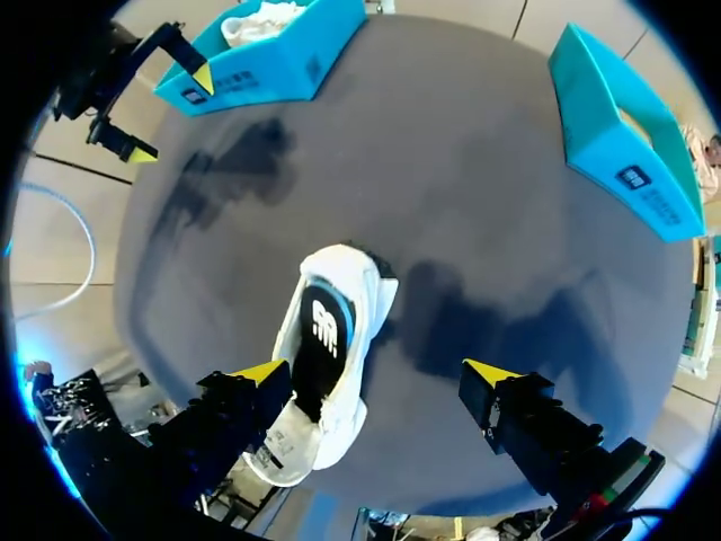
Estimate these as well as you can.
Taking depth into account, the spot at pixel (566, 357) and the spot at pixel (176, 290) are 64.9 cm apart.
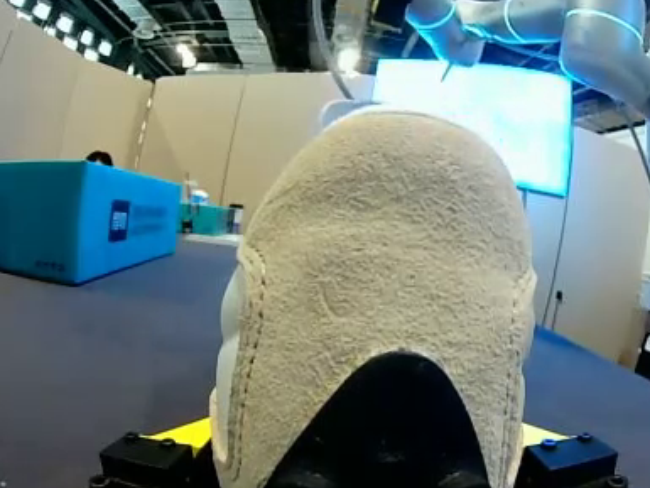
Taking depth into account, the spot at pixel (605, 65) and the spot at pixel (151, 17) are 537.3 cm apart.
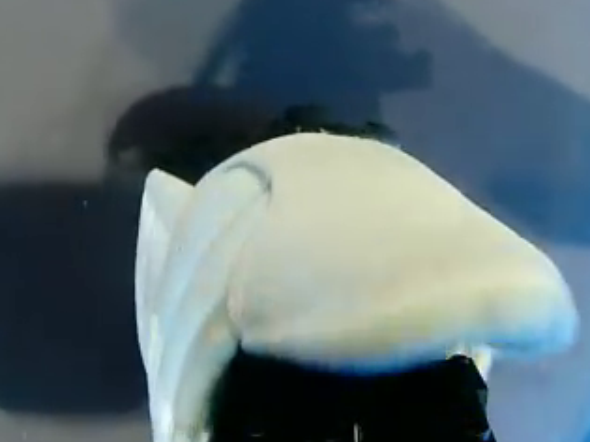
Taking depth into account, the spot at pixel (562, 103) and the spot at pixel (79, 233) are 26.5 cm apart.
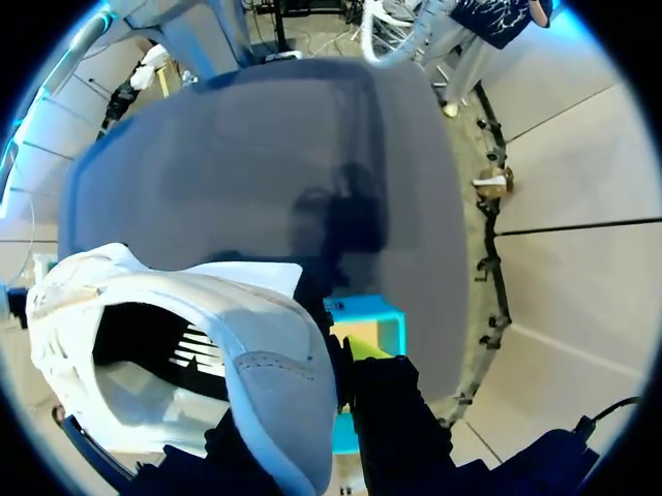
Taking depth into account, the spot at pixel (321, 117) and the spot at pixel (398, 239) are 32.8 cm apart.
